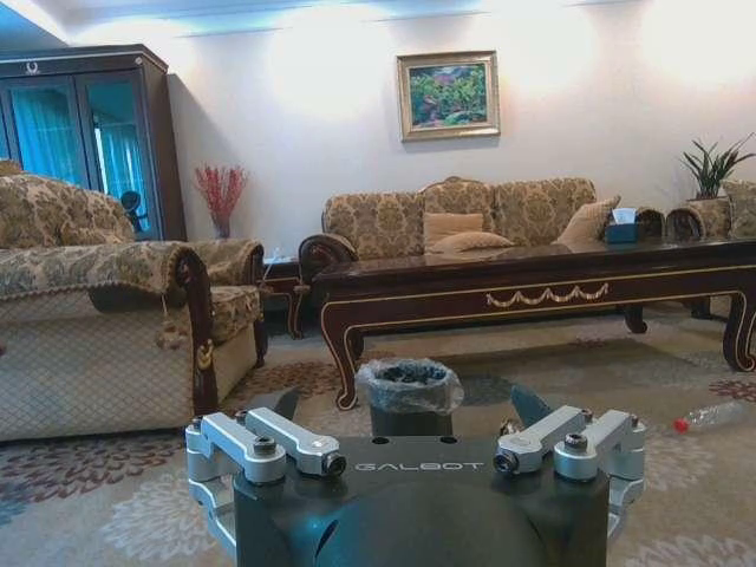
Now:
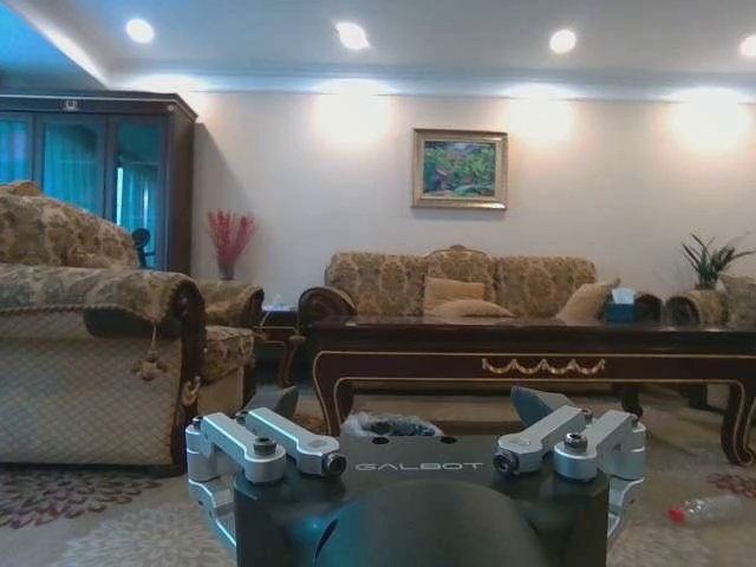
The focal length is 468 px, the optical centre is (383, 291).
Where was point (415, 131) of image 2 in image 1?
[398, 59]
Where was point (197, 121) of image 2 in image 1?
[169, 71]
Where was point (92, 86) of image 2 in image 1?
[51, 45]
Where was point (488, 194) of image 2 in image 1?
[480, 119]
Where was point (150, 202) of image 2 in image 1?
[134, 163]
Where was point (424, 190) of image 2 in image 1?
[414, 122]
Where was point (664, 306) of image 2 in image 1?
[665, 220]
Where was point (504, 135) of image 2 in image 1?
[493, 53]
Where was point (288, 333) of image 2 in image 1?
[292, 284]
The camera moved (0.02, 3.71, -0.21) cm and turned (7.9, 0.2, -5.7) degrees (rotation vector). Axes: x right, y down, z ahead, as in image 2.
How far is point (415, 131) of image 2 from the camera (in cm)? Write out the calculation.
Same point in image 1: (398, 59)
Lens distortion: small
Corrected for the turn = (398, 59) rotated by (-7.9, -0.2, 5.7) degrees = (414, 137)
Disparity in y = 137 − 131 = 6 px, too small to triangulate
Depth by eye ≈ 387.0 cm
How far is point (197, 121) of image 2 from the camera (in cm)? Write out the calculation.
Same point in image 1: (169, 71)
Lens distortion: small
Corrected for the turn = (169, 71) rotated by (-7.9, -0.2, 5.7) degrees = (197, 126)
Disparity in y = 126 − 121 = 5 px, too small to triangulate
Depth by eye ≈ 383.5 cm
